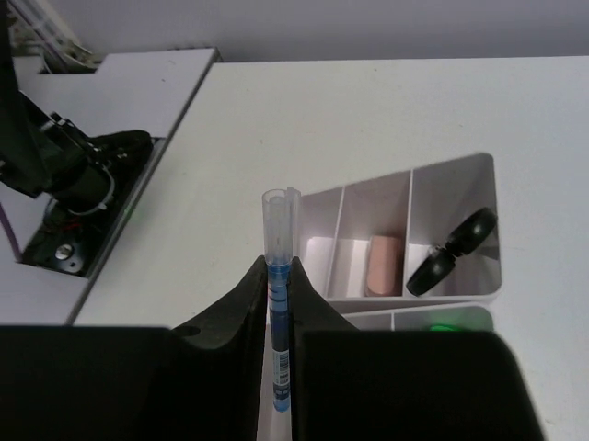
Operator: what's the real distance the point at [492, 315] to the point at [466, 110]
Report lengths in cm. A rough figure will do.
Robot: About 31 centimetres.
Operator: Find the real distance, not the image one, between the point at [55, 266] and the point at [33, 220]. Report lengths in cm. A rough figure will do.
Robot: About 11 centimetres.
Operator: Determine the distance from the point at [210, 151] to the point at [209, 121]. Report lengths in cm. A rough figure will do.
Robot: About 6 centimetres.
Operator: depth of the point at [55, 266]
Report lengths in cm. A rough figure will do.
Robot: About 42 centimetres.
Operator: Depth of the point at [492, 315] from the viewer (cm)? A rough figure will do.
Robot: About 17 centimetres.
